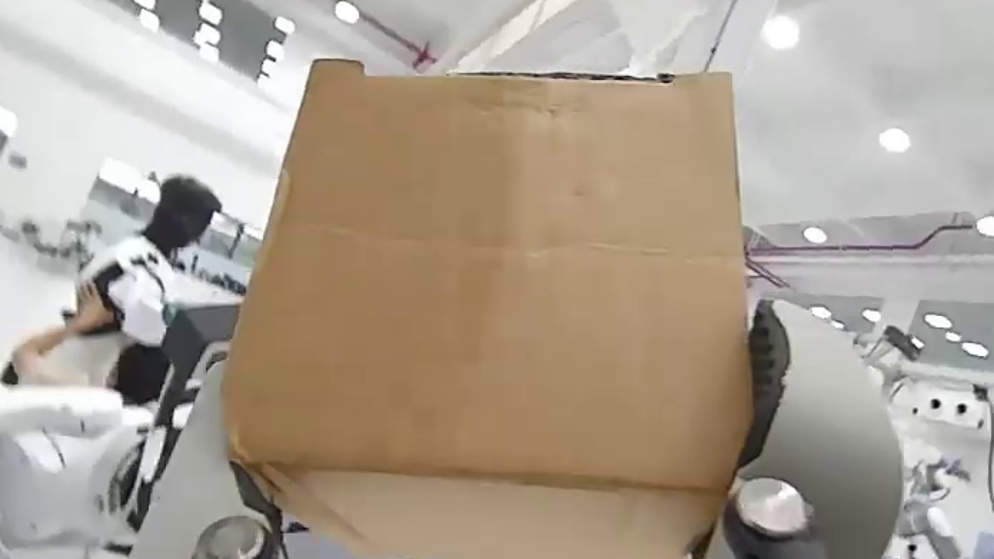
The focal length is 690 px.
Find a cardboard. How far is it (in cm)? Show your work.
Location: (492, 355)
Endpoints: (242, 310), (743, 328)
Size in the image = √((743 − 242)² + (328 − 310)²) = 501 px
Real size ≈ 7.7 cm
Depth = focal length × real size ÷ size in the image = 690 × 7.7 ÷ 501 = 10.6 cm
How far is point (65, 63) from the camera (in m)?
5.616
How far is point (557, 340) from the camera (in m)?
0.104
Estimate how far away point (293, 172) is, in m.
0.120
